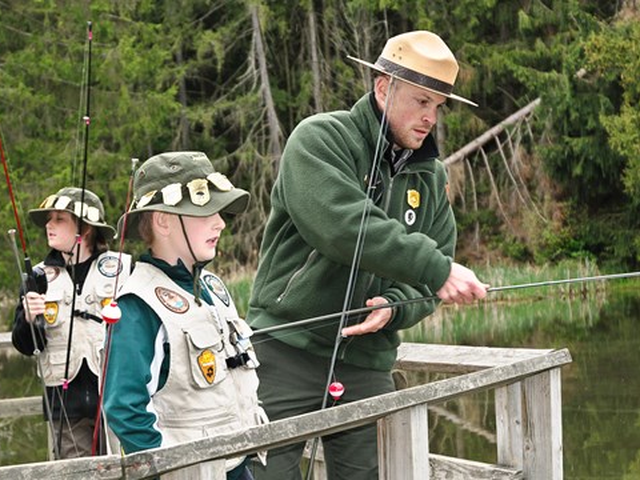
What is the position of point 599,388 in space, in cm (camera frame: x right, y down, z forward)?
(206, 110, 1790)

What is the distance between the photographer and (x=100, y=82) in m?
32.1

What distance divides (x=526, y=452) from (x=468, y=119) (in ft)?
105

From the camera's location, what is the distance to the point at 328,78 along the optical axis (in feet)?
125

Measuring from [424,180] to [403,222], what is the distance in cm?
17

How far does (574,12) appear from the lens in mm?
36666

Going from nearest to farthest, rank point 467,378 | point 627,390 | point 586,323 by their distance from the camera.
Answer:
point 467,378
point 627,390
point 586,323

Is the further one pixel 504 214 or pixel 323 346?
pixel 504 214

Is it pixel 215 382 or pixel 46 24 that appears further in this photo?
pixel 46 24

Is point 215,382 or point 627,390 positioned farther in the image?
point 627,390

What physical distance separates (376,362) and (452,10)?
33.4m

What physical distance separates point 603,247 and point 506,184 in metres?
2.31

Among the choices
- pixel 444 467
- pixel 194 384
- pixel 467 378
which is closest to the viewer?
pixel 194 384

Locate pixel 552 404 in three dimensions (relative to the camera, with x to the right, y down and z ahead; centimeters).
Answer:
(66, 47, 688)

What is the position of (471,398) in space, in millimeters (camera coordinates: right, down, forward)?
(1131, 1180, 18145)

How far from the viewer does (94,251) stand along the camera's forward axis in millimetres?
7987

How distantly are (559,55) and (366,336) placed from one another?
31.7 metres

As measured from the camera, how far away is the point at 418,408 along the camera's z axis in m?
5.32

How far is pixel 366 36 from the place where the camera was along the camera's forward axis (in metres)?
38.0

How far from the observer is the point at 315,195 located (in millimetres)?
5584

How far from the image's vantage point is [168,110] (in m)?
33.5

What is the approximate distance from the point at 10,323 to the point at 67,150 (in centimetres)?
359

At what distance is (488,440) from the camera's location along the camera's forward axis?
1474 centimetres
